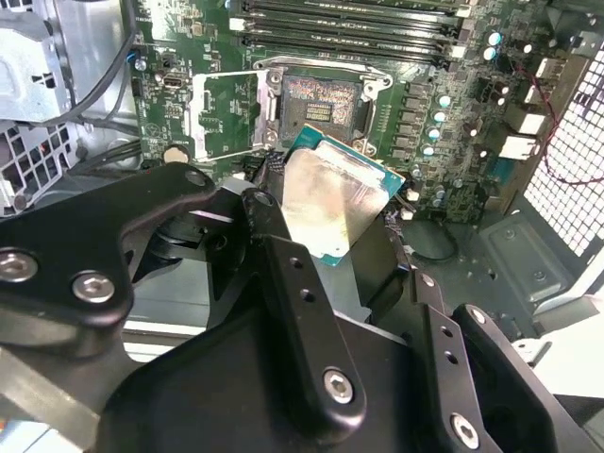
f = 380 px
Are the camera and pixel (545, 188) less than 60cm apart?
Yes.

Can you tell how far pixel (521, 96) is from the camera, in cm?
27.0cm.

Checking: how far is pixel (464, 18) from pixel (545, 188), in cm?
13.0cm.

delta depth pixel (597, 382) vs pixel (449, 375), in cm?
16.3cm.

Tell me the distance between the camera and pixel (417, 243). [cm]
32.2cm.

What is the distance between pixel (449, 375) and pixel (417, 243), measured point to point, in cm?
25.5cm.

I want to know how far pixel (464, 18) is from the camera. [cm]
24.7cm.

Quick one: depth of pixel (566, 294), in cm?
21.6cm.

